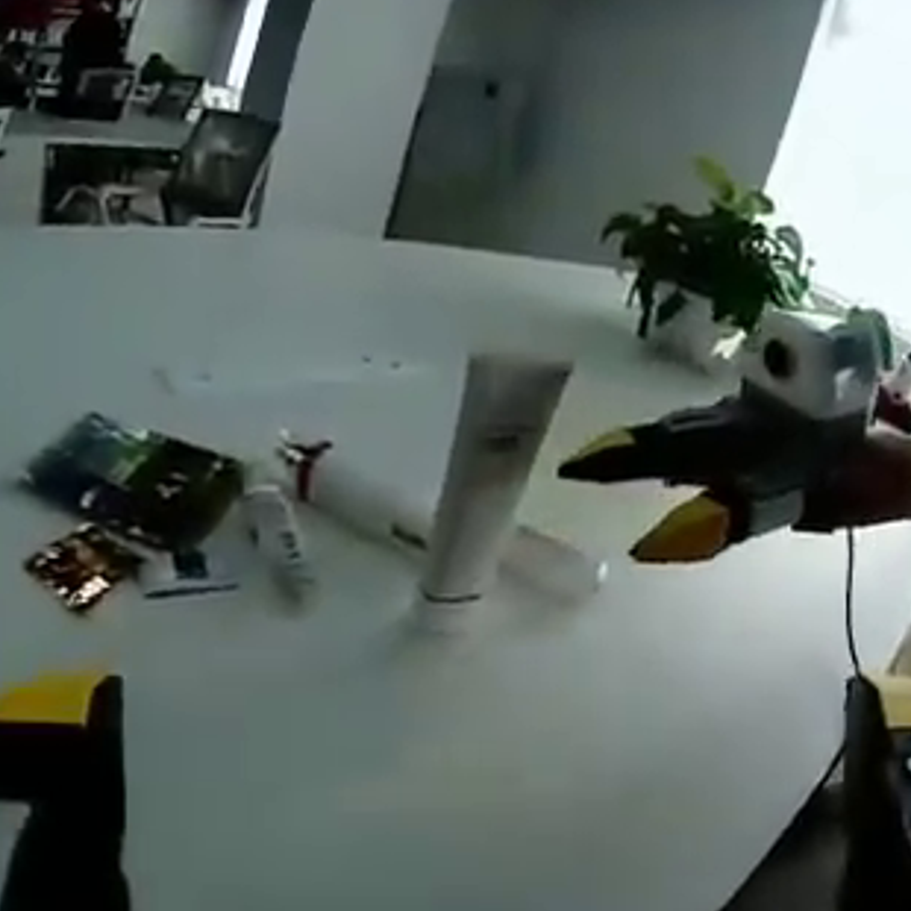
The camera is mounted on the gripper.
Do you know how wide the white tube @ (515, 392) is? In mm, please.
That'd be about 42 mm.
